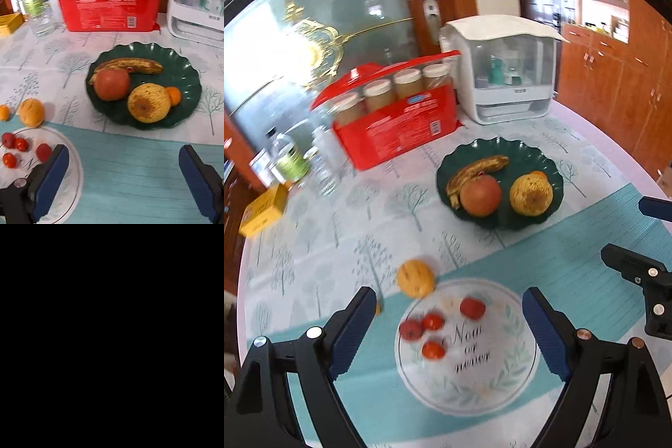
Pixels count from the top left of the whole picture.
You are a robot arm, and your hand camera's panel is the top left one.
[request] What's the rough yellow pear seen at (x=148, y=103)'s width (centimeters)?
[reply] ~7.0 centimeters
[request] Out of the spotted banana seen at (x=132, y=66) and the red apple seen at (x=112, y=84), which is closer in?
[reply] the red apple
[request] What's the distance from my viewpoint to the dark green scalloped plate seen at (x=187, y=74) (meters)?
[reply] ~0.365 meters
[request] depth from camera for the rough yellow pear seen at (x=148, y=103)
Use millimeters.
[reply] ~269 millimeters
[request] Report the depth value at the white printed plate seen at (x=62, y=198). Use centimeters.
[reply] ~23.6 centimeters
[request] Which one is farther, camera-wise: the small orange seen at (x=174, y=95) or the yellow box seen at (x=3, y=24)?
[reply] the yellow box
